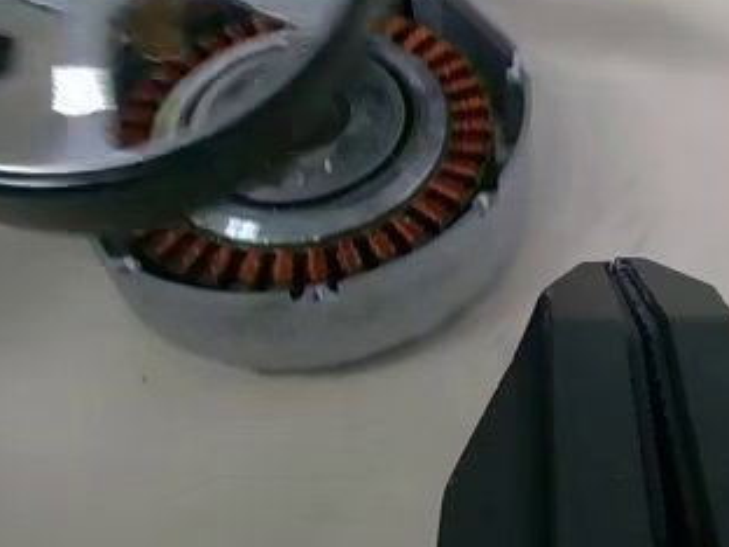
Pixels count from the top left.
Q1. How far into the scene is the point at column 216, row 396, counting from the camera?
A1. 18.3cm.

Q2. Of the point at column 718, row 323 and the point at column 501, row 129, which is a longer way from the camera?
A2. The point at column 501, row 129.

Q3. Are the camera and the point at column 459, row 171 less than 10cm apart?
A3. No.

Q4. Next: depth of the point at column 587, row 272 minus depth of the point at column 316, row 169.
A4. -8.5cm.

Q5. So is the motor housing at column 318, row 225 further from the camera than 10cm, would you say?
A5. Yes.

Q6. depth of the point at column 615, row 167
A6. 19.0cm.

